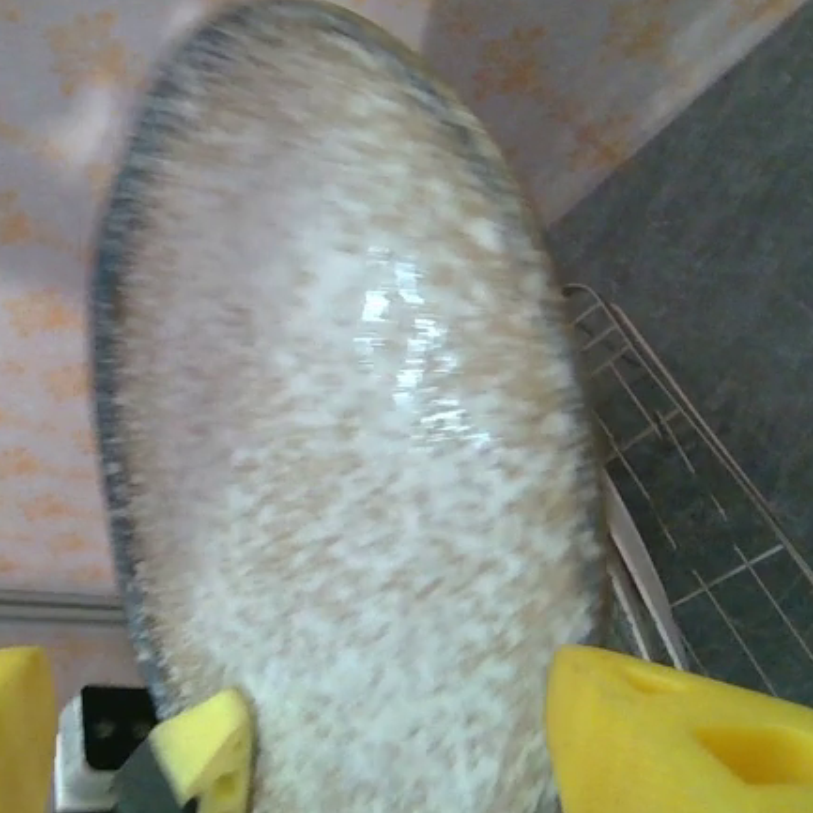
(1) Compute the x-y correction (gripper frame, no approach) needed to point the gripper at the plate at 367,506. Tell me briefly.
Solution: You'd move 1.8 centimetres right and 3.6 centimetres down.
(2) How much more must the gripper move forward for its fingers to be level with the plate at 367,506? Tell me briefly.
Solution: 9.4 centimetres in the pointing direction.
